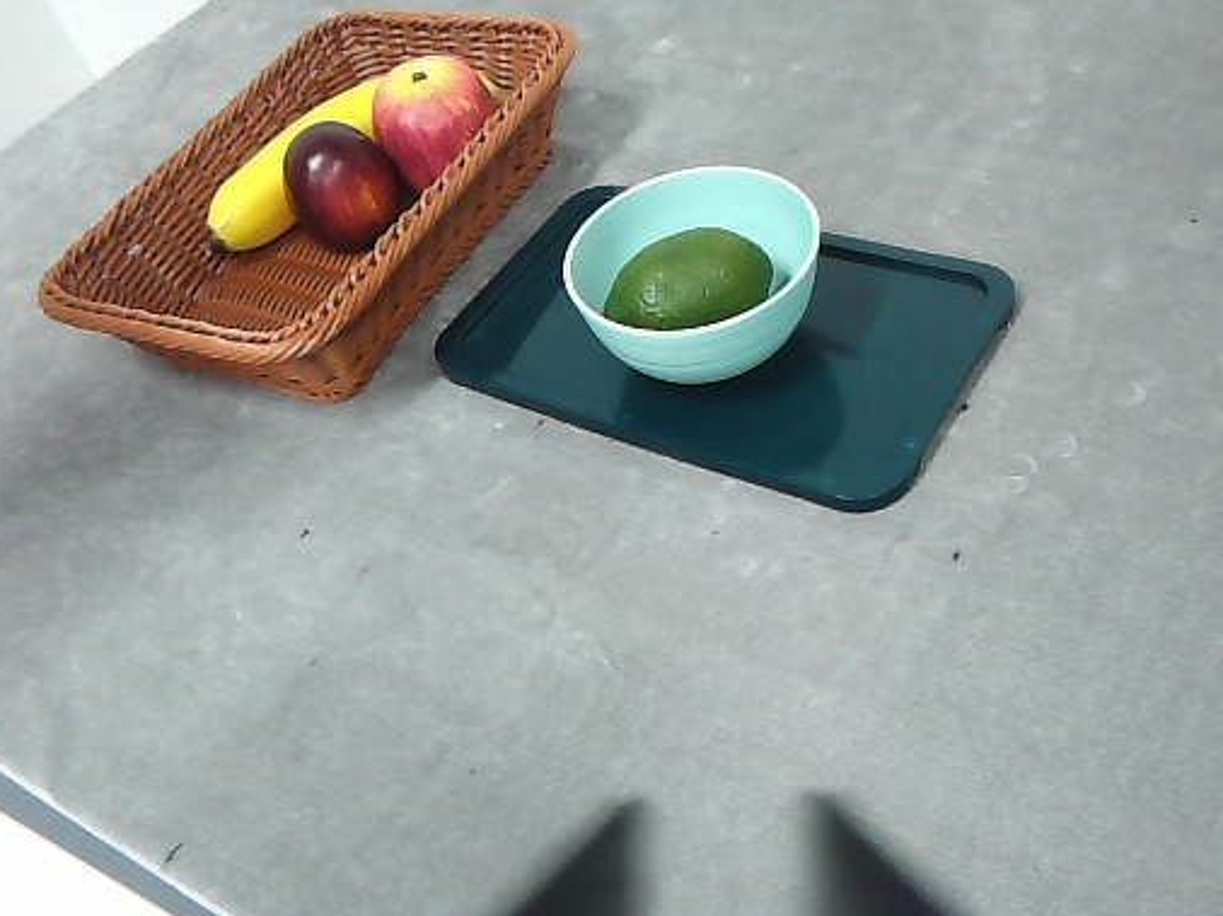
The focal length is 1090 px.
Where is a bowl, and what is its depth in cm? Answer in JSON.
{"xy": [694, 339], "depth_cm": 46.9}
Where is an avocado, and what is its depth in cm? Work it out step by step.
Pixel: (690, 276)
Edges: (604, 300), (769, 259)
Size in pixels = sqrt((769 - 604)^2 + (300 - 259)^2) = 170 px
Actual size ≈ 7.9 cm
Distance from the camera = focal length * actual size / size in pixels = 1090 * 7.9 / 170 = 50.7 cm
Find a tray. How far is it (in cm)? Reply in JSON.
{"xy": [883, 392], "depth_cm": 50.5}
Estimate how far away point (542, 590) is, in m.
0.472
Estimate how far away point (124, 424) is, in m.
0.585
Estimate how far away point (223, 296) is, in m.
0.625
